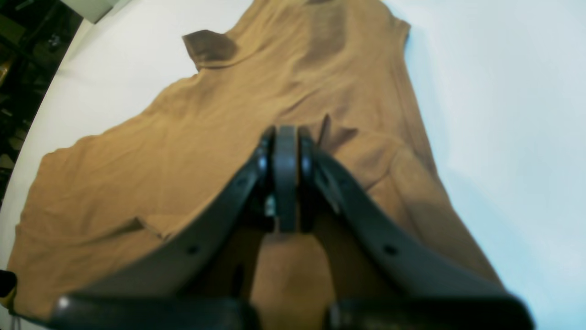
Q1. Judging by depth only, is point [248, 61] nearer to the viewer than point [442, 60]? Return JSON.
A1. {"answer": false}

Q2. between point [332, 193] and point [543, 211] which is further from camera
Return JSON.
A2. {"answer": "point [543, 211]"}

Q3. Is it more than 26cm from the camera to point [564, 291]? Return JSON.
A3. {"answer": false}

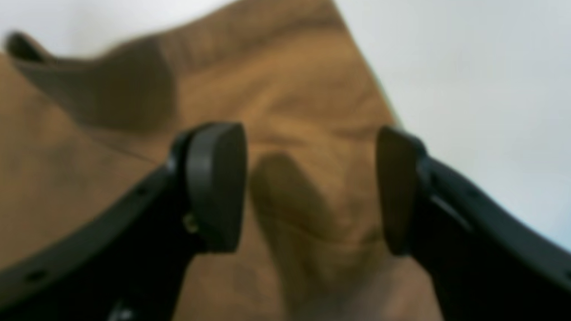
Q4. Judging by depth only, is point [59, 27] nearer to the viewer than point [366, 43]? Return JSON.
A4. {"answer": false}

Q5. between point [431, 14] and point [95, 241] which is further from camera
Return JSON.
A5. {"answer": "point [431, 14]"}

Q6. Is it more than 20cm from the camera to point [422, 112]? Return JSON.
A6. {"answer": false}

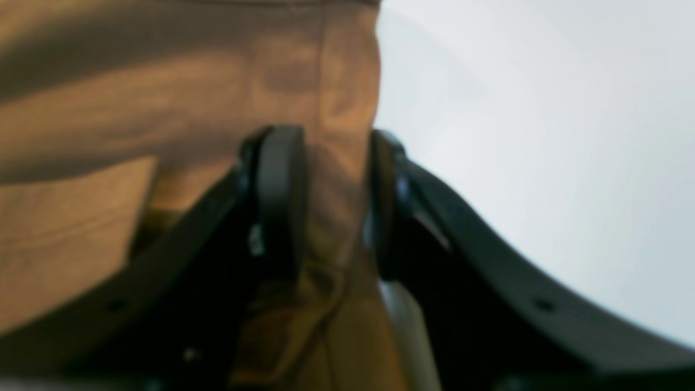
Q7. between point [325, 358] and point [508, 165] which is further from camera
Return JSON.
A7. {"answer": "point [508, 165]"}

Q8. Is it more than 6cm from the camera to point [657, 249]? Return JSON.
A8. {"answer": true}

